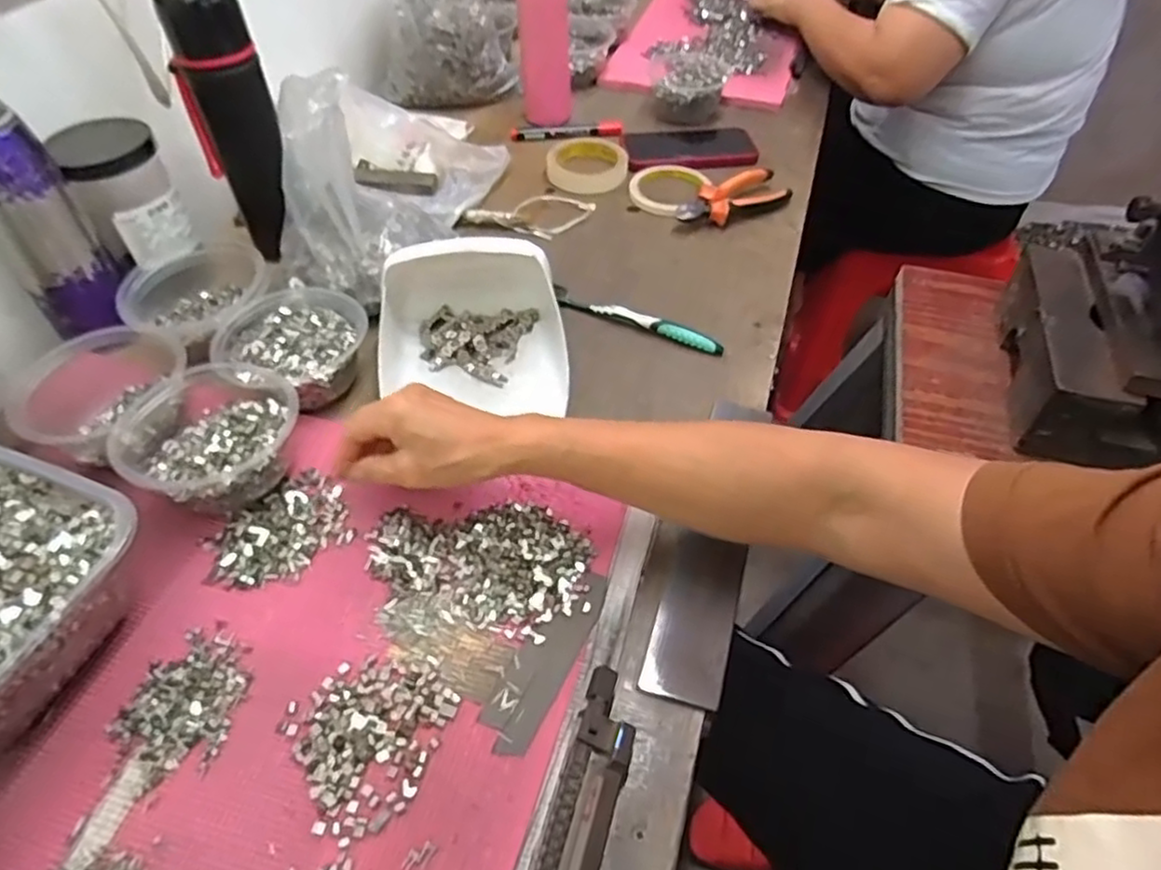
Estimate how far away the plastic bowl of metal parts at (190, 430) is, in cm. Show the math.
Edge pixels: (106, 440), (290, 438)
Real size: about 13.4 cm
Size in pixels = sqrt((290 - 106)^2 + (440 - 438)^2) = 184 px
Focal length: about 690 px
Distance from the camera = focal length * real size / size in pixels = 690 * 13.4 / 184 = 50.2 cm
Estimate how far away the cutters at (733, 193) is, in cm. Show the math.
Edge pixels: (675, 219), (771, 182)
Real size: about 11.5 cm
Size in pixels = sqrt((771 - 675)^2 + (219 - 182)^2) = 103 px
Distance from the camera = focal length * real size / size in pixels = 690 * 11.5 / 103 = 77.0 cm
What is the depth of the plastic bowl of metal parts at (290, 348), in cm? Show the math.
Edge pixels: (227, 321), (349, 390)
Real size: about 11.8 cm
Size in pixels = sqrt((349 - 227)^2 + (390 - 321)^2) = 140 px
Distance from the camera = focal length * real size / size in pixels = 690 * 11.8 / 140 = 58.2 cm
